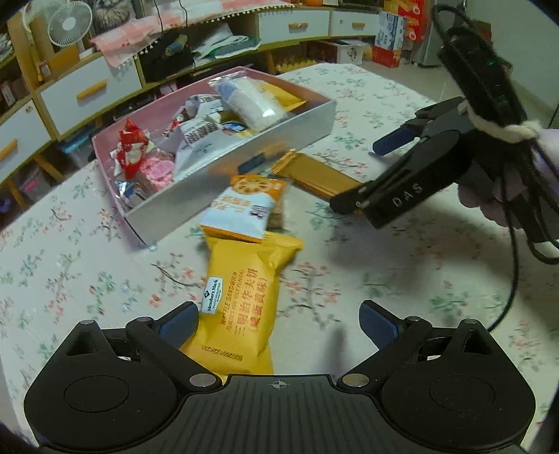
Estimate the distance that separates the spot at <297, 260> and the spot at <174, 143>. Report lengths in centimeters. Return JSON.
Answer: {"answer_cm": 16.7}
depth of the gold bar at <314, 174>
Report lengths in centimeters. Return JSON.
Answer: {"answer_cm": 24.4}
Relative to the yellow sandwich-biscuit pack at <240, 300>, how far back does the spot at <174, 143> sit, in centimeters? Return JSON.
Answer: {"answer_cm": 7.6}
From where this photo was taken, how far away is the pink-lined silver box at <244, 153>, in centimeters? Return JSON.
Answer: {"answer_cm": 22.7}
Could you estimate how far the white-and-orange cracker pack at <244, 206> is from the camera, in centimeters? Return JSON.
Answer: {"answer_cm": 19.4}
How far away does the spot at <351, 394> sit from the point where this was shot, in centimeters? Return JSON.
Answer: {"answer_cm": 5.4}
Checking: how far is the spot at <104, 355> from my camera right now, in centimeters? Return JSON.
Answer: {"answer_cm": 6.1}
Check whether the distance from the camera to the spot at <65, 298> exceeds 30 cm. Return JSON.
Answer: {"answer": false}
